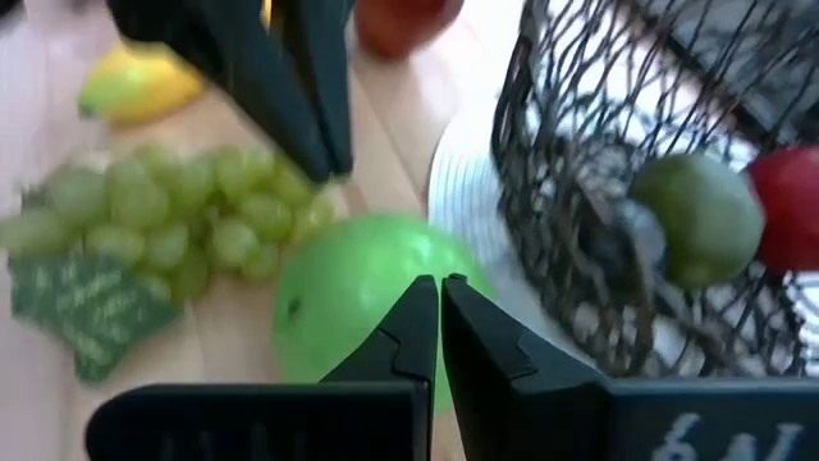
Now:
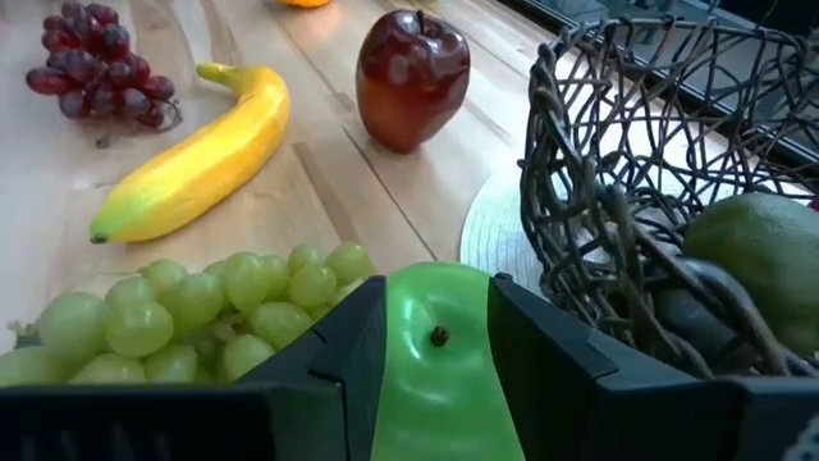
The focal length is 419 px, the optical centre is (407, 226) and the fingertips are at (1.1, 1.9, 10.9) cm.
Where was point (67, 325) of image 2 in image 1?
[76, 196]
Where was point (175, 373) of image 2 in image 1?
[173, 246]
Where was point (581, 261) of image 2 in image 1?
[533, 194]
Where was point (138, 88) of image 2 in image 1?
out of view
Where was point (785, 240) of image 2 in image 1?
[707, 197]
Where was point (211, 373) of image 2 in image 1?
[200, 247]
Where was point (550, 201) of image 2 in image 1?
[517, 138]
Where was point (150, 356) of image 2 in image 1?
[149, 229]
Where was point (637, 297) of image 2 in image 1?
[565, 231]
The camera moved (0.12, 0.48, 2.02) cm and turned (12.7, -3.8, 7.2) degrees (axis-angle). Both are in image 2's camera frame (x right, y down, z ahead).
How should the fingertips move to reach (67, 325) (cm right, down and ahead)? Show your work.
Same point in image 1: (76, 196)
Lens distortion: small
With the camera's turn undone = (76, 196) rotated by (-12.7, 3.8, -7.2) degrees = (118, 328)
Disparity in x = 118 - 67 = 51 px
Pixels from centre = 118 - 407 = -289 px
Depth = (focal length * move right - pixels from centre * move ahead) / disparity = (419 * 0.12 - (-289) * 2.02) / 51 = (50.28 - (-583.78)) / 51 = 634.06 / 51 = 12.4 cm
Right of the camera ~ -10.2 cm
Down from the camera ~ 3.0 cm
From the fingertips = (right, down, depth) - fingertips = (-10.2, 3.0, 12.4) - (1.1, 1.9, 10.9) = (-11.3, 1.1, 1.5) cm
Between the fingers? no
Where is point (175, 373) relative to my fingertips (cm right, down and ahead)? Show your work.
Same point in image 1: (173, 246)
Lens distortion: small
With the camera's turn undone = (173, 246) rotated by (-12.7, 3.8, -7.2) degrees = (209, 367)
Disparity in x = 209 - 175 = 34 px
Pixels from centre = 209 - 407 = -198 px
Depth = (focal length * move right - pixels from centre * move ahead) / disparity = (419 * 0.12 - (-198) * 2.02) / 34 = (50.28 - (-399.96)) / 34 = 450.24 / 34 = 13.2 cm
Right of the camera = (x - centre x) * depth / focal length = (175 - 407) * 13.2 / 419 = -7.3 cm
Down from the camera = (y - centre y) * depth / focal length = (373 - 226) * 13.2 / 419 = 4.6 cm
From the fingertips = (right, down, depth) - fingertips = (-7.3, 4.6, 13.2) - (1.1, 1.9, 10.9) = (-8.4, 2.7, 2.3) cm
Between the fingers? no
